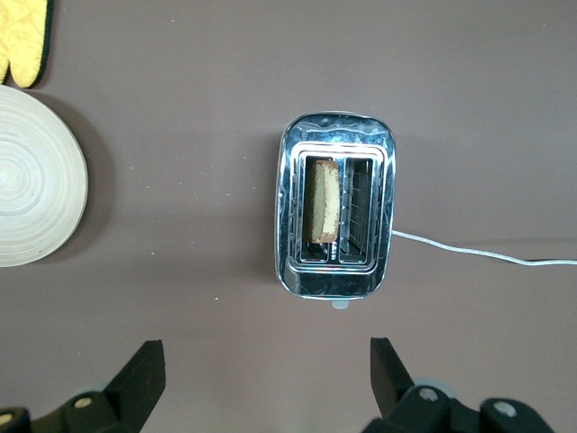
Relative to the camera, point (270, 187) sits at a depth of 62.7 centimetres.
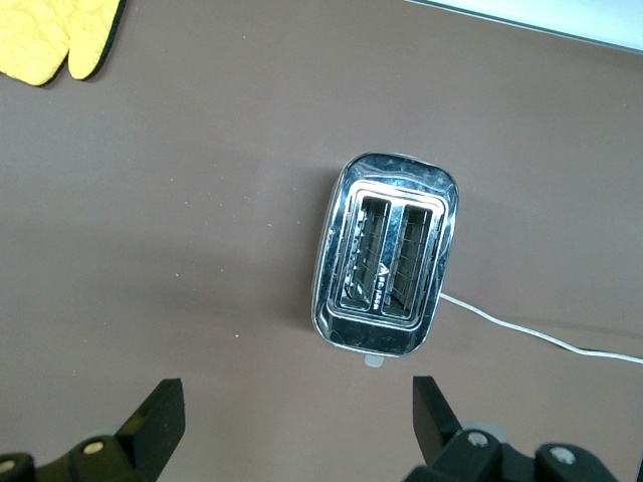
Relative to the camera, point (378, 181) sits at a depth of 46.2 centimetres.
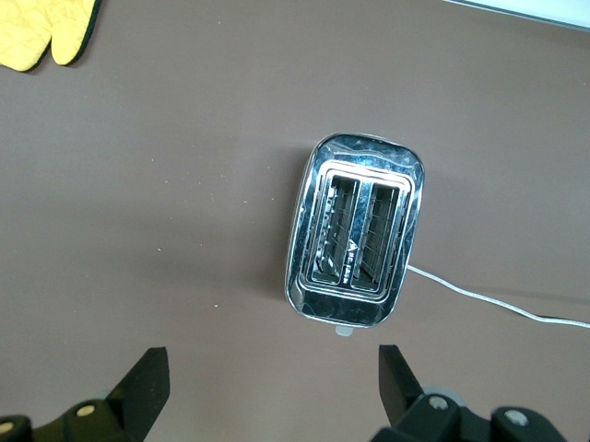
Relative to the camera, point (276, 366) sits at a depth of 65.5 centimetres.
